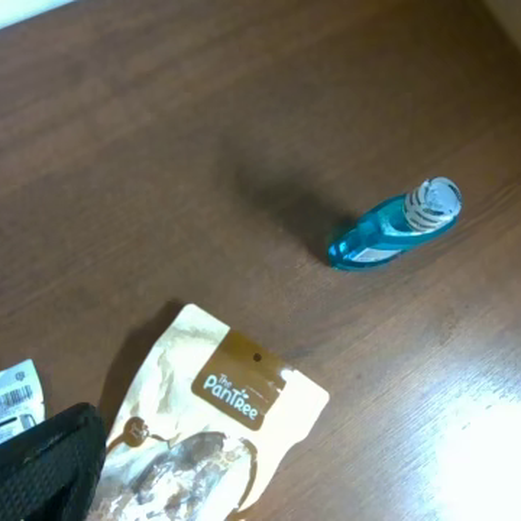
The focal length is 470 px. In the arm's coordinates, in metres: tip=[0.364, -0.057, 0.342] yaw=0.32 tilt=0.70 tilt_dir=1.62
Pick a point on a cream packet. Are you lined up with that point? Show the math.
Cream packet: pixel (220, 407)
Where the gripper would land if it went straight down: (245, 386)
Error right in the picture: about -0.021 m
Error up in the picture: about -0.017 m
Picture right, in the arm's axes = (cos(yaw), sin(yaw)) = (cos(0.32), sin(0.32)) = (0.949, 0.315)
Picture up, in the arm's axes = (-sin(yaw), cos(yaw)) = (-0.315, 0.949)
Move = error right * picture right + error up * picture up = -0.021 * (0.949, 0.315) + (-0.017) * (-0.315, 0.949) = (-0.015, -0.023) m
Goal = tip + move = (0.364, -0.057) + (-0.015, -0.023) = (0.349, -0.080) m
Length of the move = sqrt((-0.015)^2 + (-0.023)^2) = 0.027 m
Lined up (within 0.02 m)? 0.027 >= 0.02, so no
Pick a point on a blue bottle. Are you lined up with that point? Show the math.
Blue bottle: pixel (410, 219)
Where the gripper would land if it went straight down: (245, 386)
Error right in the picture: about 0.103 m
Error up in the picture: about 0.118 m
Picture right, in the arm's axes = (cos(yaw), sin(yaw)) = (cos(0.32), sin(0.32)) = (0.949, 0.315)
Picture up, in the arm's axes = (-sin(yaw), cos(yaw)) = (-0.315, 0.949)
Move = error right * picture right + error up * picture up = 0.103 * (0.949, 0.315) + 0.118 * (-0.315, 0.949) = (0.061, 0.144) m
Goal = tip + move = (0.364, -0.057) + (0.061, 0.144) = (0.425, 0.087) m
Length of the move = sqrt(0.061^2 + 0.144^2) = 0.156 m
Lined up (within 0.02 m)? 0.156 >= 0.02, so no
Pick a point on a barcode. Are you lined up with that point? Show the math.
Barcode: pixel (18, 395)
Where the gripper would land if it went straight down: (245, 386)
Error right in the picture: about -0.181 m
Error up in the picture: about -0.009 m
Picture right, in the arm's axes = (cos(yaw), sin(yaw)) = (cos(0.32), sin(0.32)) = (0.949, 0.315)
Picture up, in the arm's axes = (-sin(yaw), cos(yaw)) = (-0.315, 0.949)
Move = error right * picture right + error up * picture up = -0.181 * (0.949, 0.315) + (-0.009) * (-0.315, 0.949) = (-0.169, -0.066) m
Goal = tip + move = (0.364, -0.057) + (-0.169, -0.066) = (0.195, -0.123) m
Length of the move = sqrt((-0.169)^2 + (-0.066)^2) = 0.181 m
Lined up (within 0.02 m)? 0.181 >= 0.02, so no
